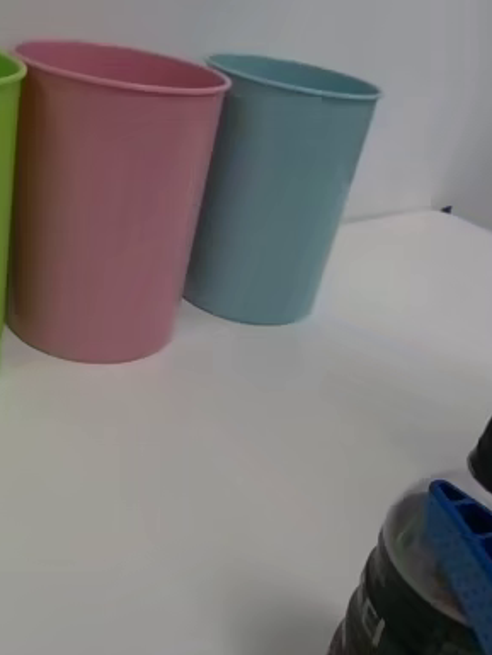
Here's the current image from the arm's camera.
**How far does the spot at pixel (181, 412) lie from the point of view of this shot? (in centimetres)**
50.9 cm, roughly.

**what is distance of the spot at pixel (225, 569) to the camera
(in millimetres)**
About 385 mm.

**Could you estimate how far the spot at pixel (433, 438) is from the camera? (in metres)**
The spot at pixel (433, 438) sits about 0.550 m away.

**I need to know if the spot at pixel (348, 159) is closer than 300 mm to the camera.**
nope

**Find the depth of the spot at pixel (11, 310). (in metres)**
Roughly 0.546 m.

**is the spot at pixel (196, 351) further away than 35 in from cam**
nope

